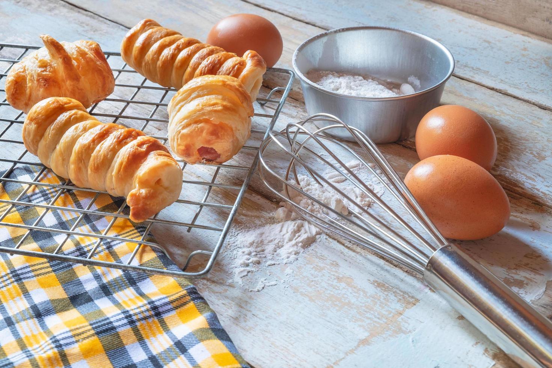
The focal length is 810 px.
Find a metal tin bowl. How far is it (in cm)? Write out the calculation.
Pixel: (380, 65)
Edge pixels: (293, 66), (444, 85)
Size in pixels = √((444 - 293)² + (85 - 66)²) = 152 px
True size ≈ 10.3 cm
Depth = focal length × true size / size in pixels = 810 × 10.3 / 152 = 54.9 cm
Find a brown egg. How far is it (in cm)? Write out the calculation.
Pixel: (459, 197)
Edge pixels: (412, 167), (505, 224)
Size in pixels = √((505 - 412)² + (224 - 167)²) = 109 px
True size ≈ 5.7 cm
Depth = focal length × true size / size in pixels = 810 × 5.7 / 109 = 42.4 cm
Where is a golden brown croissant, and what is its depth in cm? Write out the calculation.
Pixel: (103, 156)
Edge pixels: (27, 116), (178, 194)
Size in pixels = √((178 - 27)² + (194 - 116)²) = 170 px
True size ≈ 9.4 cm
Depth = focal length × true size / size in pixels = 810 × 9.4 / 170 = 44.8 cm
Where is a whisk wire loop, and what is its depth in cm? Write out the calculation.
Pixel: (342, 228)
Edge pixels: (259, 174), (421, 272)
Size in pixels = √((421 - 259)² + (272 - 174)²) = 189 px
True size ≈ 9.9 cm
Depth = focal length × true size / size in pixels = 810 × 9.9 / 189 = 42.4 cm
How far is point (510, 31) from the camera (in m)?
0.650
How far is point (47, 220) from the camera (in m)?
0.456
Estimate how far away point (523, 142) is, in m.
0.515
